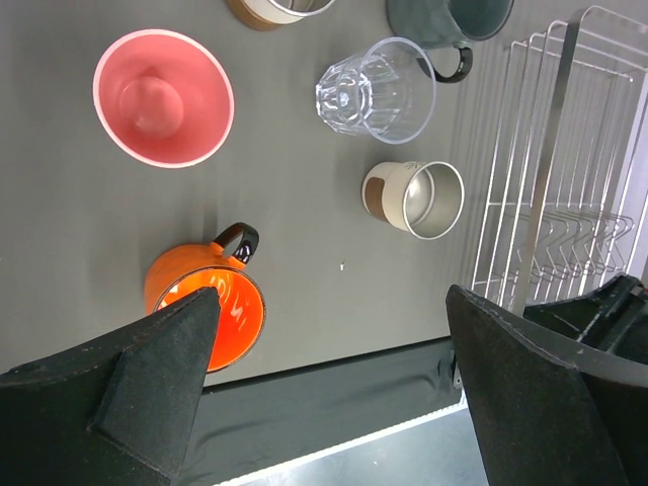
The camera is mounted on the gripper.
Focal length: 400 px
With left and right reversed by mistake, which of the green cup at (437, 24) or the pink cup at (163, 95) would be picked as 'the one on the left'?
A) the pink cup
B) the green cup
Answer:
B
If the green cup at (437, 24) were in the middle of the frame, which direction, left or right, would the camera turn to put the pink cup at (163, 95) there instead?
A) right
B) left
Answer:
B
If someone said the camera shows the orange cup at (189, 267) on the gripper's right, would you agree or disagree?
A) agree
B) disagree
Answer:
B
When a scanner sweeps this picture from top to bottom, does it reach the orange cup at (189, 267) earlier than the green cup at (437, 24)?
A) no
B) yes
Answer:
A
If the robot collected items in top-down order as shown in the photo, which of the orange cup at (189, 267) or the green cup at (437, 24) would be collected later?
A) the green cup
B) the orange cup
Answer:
B
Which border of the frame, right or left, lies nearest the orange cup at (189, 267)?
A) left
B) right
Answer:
A
